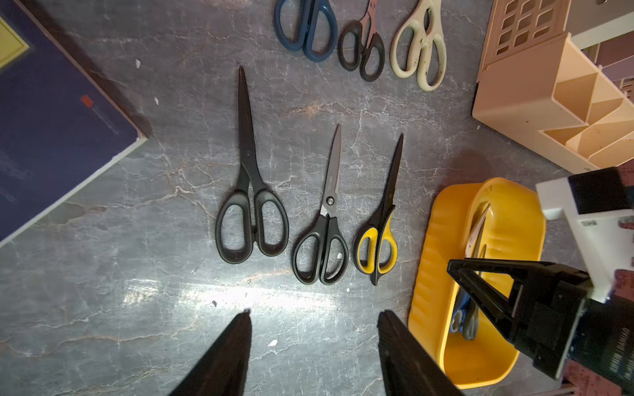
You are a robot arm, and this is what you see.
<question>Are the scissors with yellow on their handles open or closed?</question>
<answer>Closed</answer>
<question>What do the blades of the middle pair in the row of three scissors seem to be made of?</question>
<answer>Metal</answer>
<question>Has the table at pixel [102, 308] got more than 0.4m of space between it and the camera? Answer yes or no.</question>
<answer>No.</answer>
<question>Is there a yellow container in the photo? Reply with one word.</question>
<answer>Yes</answer>
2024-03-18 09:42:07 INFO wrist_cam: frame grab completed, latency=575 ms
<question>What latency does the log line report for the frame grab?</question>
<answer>The log line reports a latency of 575 ms.</answer>
